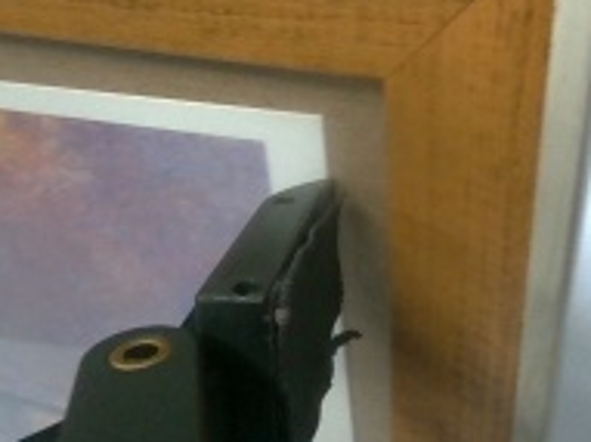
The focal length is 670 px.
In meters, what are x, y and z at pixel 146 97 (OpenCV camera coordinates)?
(-0.022, -0.019, 0.107)

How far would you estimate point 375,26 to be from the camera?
0.097 metres

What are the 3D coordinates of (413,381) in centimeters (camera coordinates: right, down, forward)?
(1.8, 2.4, 10.1)

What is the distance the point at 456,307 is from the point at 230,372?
33 mm

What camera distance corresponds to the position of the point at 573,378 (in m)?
0.217

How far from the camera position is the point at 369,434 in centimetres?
11.6

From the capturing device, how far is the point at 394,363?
4.00 inches

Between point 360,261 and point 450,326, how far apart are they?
0.053ft

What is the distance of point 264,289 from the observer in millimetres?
72

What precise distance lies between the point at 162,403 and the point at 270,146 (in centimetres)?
4.7

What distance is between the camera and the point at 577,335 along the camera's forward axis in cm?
22.7

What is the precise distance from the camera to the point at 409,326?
9.7 cm

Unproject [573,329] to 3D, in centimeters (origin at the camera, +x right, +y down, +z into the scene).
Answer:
(10.0, 3.9, 22.8)

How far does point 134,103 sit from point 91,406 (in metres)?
0.057

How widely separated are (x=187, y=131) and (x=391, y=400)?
0.173 feet

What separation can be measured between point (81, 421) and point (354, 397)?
5.9 cm

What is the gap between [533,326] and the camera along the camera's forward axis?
8.6cm

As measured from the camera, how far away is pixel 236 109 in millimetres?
101
